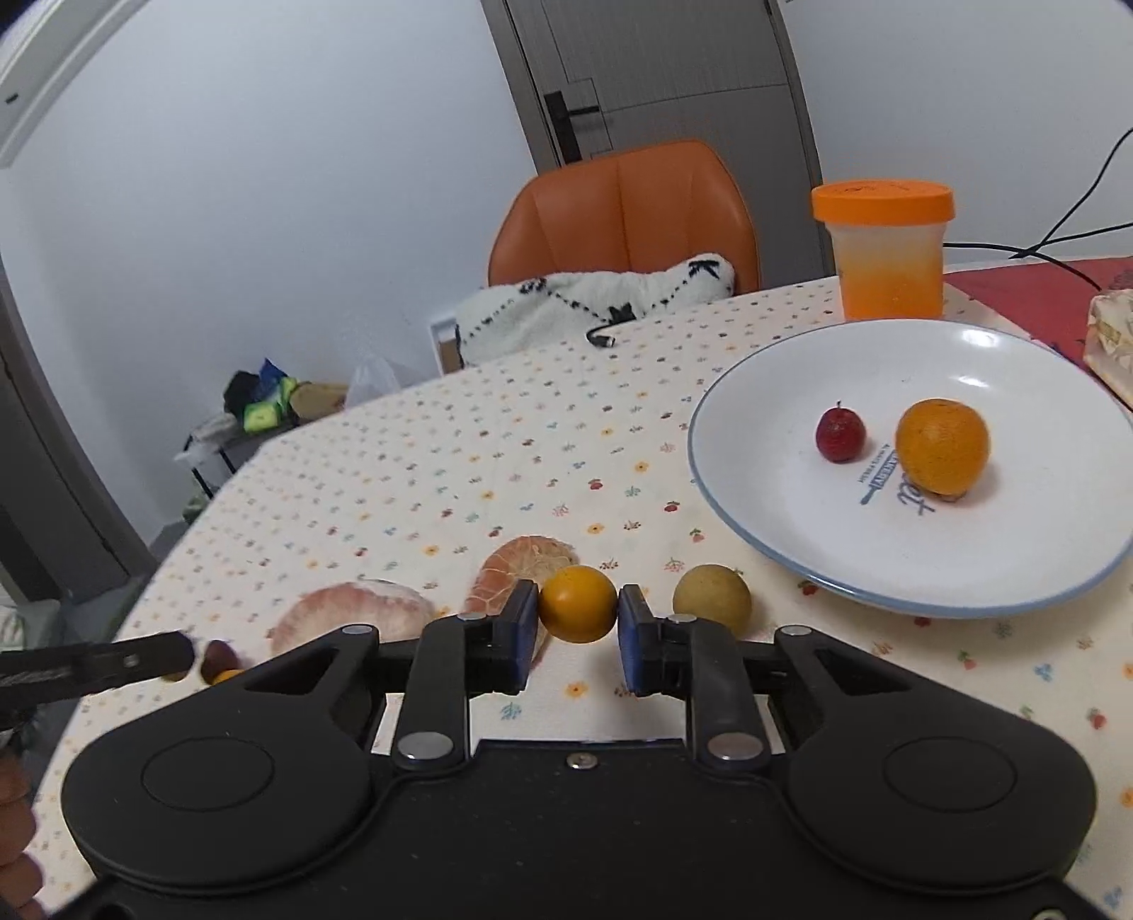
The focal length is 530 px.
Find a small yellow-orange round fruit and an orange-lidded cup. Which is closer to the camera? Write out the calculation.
Small yellow-orange round fruit: pixel (576, 599), depth ≈ 12.7 cm
Orange-lidded cup: pixel (886, 225), depth ≈ 25.1 cm
Comparison: 12.7 < 25.1
Closer: small yellow-orange round fruit
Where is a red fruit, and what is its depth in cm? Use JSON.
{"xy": [840, 436], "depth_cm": 21.2}
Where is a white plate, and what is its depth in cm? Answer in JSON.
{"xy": [772, 490], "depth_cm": 21.3}
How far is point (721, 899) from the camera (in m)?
0.034
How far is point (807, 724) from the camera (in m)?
0.066
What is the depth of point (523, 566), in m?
0.208
